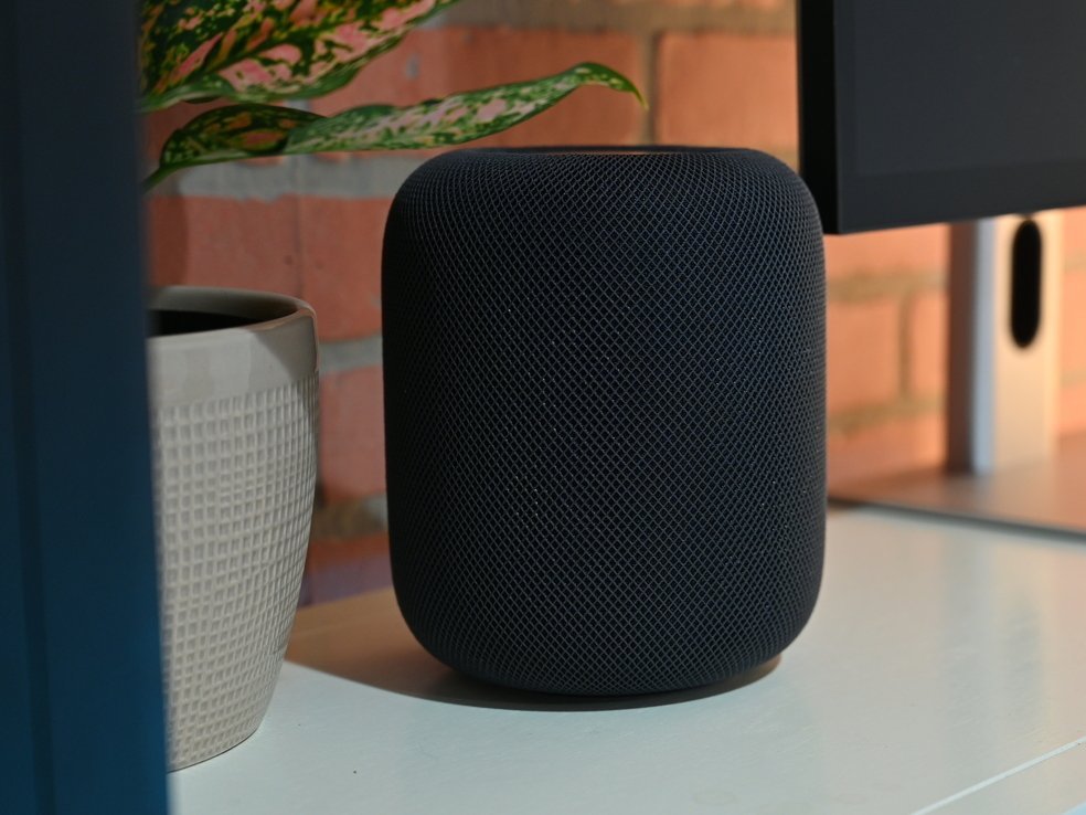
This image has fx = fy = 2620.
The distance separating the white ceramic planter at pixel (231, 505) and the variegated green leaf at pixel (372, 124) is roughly 13 cm.
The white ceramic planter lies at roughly 79 cm from the camera.
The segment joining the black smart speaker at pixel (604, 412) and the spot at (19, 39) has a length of 24 cm.
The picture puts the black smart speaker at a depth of 82 cm.
